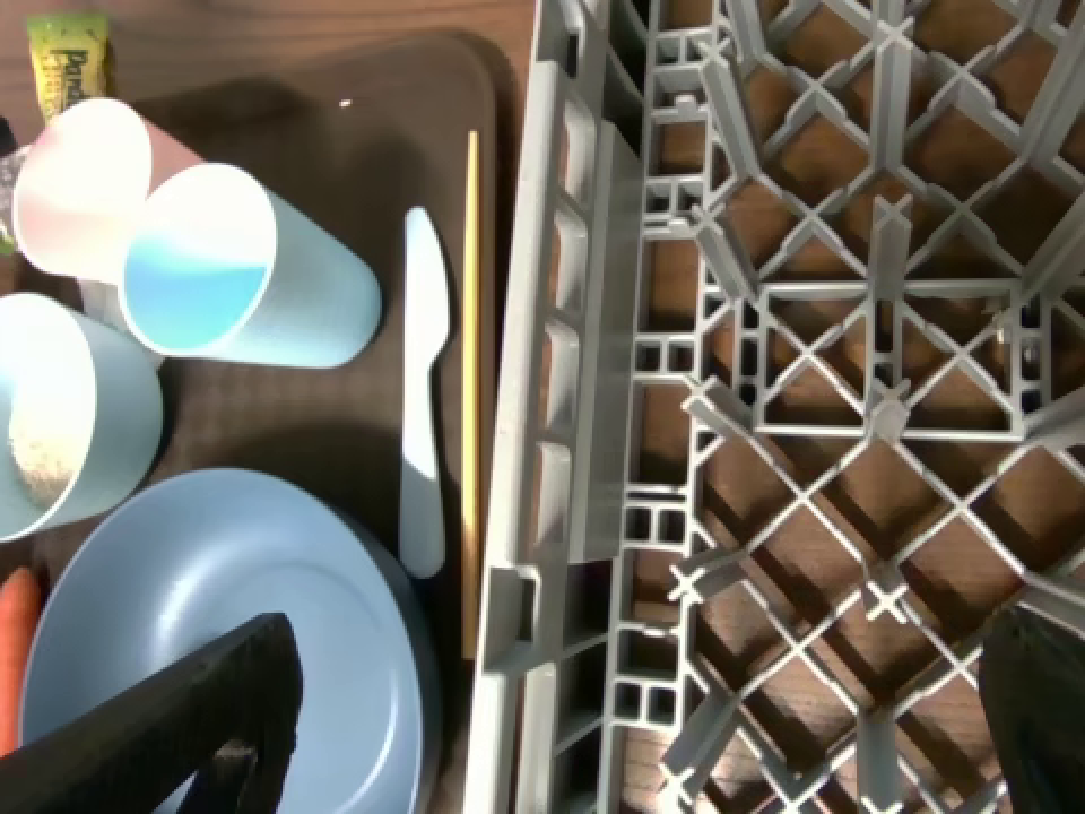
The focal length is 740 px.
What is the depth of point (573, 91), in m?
0.25
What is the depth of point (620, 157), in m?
0.28
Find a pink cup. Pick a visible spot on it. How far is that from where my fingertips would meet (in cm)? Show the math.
Where the fingertips would meet: at (633, 673), depth ≈ 9.5 cm
Pink cup: at (107, 157), depth ≈ 32.0 cm
Forward = object depth - fingertip depth = 32.0 - 9.5 = 22.5 cm
Right of the fingertips ≈ -23.2 cm
Down from the fingertips ≈ -14.3 cm
Straight-line distance = √(forward² + right² + down²) = √(22.5² + (-23.2)² + (-14.3)²) = 35.3 cm
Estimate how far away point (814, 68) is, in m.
0.30
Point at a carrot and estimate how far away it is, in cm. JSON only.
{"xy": [16, 602], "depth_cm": 37.5}
